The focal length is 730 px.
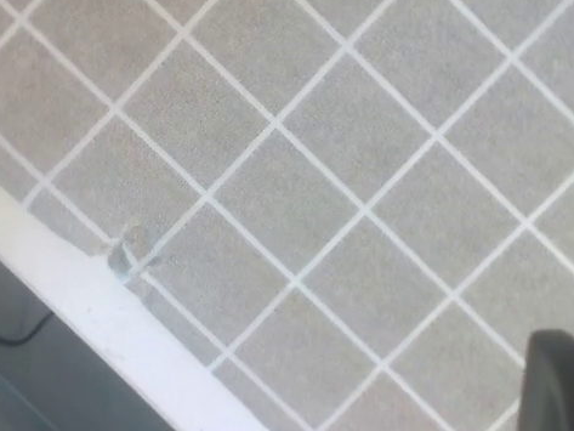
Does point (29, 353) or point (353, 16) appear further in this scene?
point (29, 353)

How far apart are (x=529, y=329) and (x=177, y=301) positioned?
13.4 centimetres

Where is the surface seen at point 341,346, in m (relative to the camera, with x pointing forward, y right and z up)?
(0.280, 0.021, -0.051)

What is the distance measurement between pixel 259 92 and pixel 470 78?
0.077m

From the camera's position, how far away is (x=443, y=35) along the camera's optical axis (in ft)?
0.885

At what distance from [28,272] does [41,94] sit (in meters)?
0.068

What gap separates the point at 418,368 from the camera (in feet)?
0.913

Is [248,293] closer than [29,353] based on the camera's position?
Yes

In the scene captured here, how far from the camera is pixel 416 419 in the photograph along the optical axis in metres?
0.280

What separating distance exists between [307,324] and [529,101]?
0.116m

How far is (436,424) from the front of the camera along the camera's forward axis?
279 mm

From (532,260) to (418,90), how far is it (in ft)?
0.250

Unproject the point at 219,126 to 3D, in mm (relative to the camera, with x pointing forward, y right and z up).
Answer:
(277, -25, 33)

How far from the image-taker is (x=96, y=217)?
0.282m

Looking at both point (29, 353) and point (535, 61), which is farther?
point (29, 353)

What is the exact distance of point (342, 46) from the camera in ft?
0.892

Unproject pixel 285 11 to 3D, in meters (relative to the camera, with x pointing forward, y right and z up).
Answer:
(0.272, 0.000, 0.075)

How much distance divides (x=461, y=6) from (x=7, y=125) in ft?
0.570

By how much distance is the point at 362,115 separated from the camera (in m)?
0.273

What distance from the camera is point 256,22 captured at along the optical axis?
0.897 feet

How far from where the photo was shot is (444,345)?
0.277 meters
